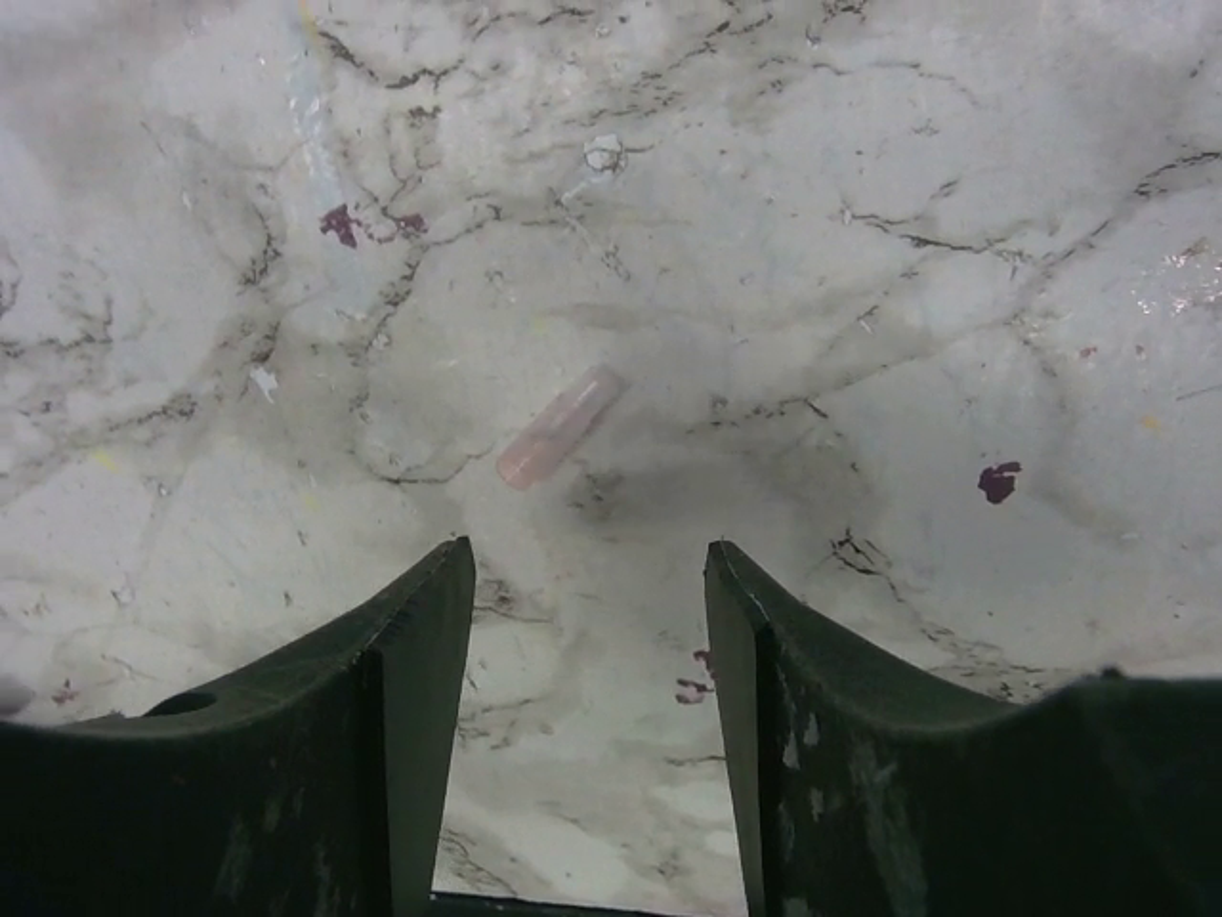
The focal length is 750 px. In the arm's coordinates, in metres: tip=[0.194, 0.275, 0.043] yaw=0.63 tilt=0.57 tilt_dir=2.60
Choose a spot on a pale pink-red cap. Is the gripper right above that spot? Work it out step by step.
Pale pink-red cap: at (562, 426)
Spot straight below the gripper: (623, 504)
Offset right in the picture ~ -0.014 m
Offset up in the picture ~ 0.019 m
Picture right, in the arm's axes = (cos(yaw), sin(yaw)) = (cos(0.63), sin(0.63)) = (0.808, 0.589)
Picture up, in the arm's axes = (-sin(yaw), cos(yaw)) = (-0.589, 0.808)
Move = offset right * picture right + offset up * picture up = -0.014 * (0.808, 0.589) + 0.019 * (-0.589, 0.808) = (-0.023, 0.007) m
New position = tip + move = (0.194, 0.275) + (-0.023, 0.007) = (0.171, 0.282) m
Length of the move = sqrt((-0.023)**2 + 0.007**2) = 0.024 m
Lined up (within 0.02 m)? 0.024 >= 0.02, so no
